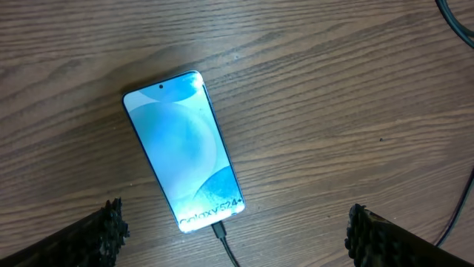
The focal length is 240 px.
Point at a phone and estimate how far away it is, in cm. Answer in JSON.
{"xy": [168, 107], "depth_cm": 22.4}
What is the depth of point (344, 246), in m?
0.325
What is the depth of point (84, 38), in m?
0.205
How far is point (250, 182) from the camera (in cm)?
27.1
